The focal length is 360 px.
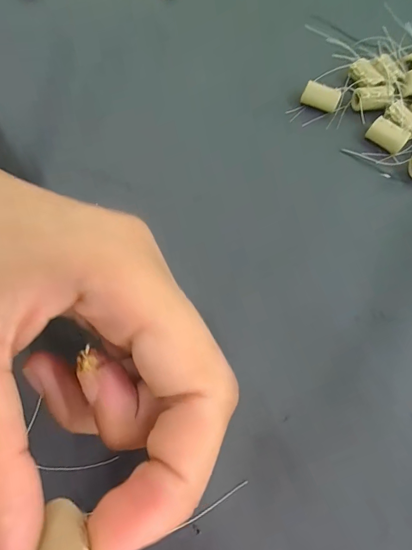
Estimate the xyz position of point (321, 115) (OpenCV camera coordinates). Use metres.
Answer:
(0.066, -0.092, 0.216)

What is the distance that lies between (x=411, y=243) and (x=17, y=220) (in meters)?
0.17

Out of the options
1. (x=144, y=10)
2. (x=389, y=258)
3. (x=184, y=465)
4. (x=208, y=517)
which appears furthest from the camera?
(x=144, y=10)

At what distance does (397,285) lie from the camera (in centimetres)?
17.2

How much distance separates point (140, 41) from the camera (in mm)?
248

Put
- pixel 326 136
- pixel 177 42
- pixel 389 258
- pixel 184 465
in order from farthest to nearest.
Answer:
pixel 177 42
pixel 326 136
pixel 389 258
pixel 184 465

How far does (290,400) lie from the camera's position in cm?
15.3

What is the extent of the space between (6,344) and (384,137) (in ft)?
0.69

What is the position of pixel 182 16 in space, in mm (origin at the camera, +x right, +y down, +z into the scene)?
(-16, -175, 251)

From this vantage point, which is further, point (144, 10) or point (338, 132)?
point (144, 10)

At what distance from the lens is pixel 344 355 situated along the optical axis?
0.16 m

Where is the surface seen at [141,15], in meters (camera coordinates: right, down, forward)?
(-0.041, -0.164, 0.234)

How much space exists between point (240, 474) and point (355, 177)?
0.16 metres

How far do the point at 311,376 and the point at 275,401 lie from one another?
0.02 meters

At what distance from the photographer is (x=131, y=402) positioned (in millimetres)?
86

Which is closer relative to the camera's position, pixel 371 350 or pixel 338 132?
pixel 371 350

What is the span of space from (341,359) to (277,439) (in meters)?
0.04

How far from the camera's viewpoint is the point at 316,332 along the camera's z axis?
0.541 ft

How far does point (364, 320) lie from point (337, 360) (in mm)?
24

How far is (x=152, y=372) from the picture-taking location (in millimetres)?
77

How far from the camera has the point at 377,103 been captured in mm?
212

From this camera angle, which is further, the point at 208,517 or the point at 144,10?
the point at 144,10

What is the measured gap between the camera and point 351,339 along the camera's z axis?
16.3cm
